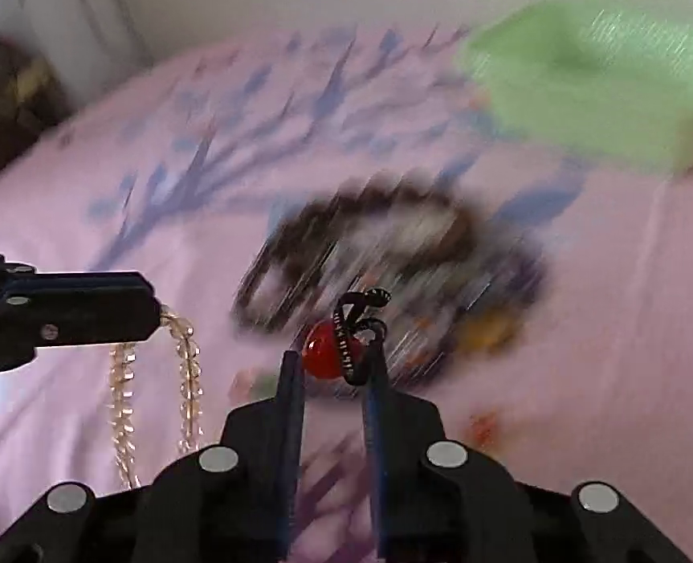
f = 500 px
1. Less than 4 inches from the camera: is that where the surface at [61, 411] is? Reply YES or NO.
NO
2. What depth does the camera see the surface at [34, 10] at? Spell it out.
twenty-one inches
3. Point to a pink bedsheet. If it isn't there, say 'N/A'.
[690, 338]
